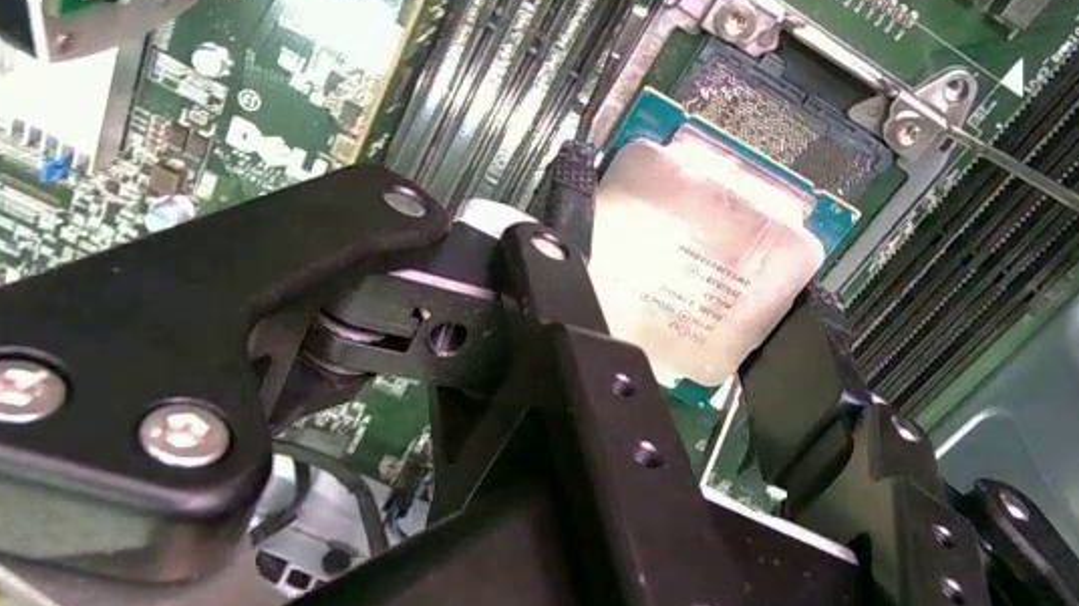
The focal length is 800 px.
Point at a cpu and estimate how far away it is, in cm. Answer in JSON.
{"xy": [707, 274], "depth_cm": 14.5}
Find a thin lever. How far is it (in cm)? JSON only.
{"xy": [1069, 202], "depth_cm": 14.0}
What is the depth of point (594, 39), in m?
0.175
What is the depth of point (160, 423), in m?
0.061
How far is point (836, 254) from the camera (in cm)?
20.0
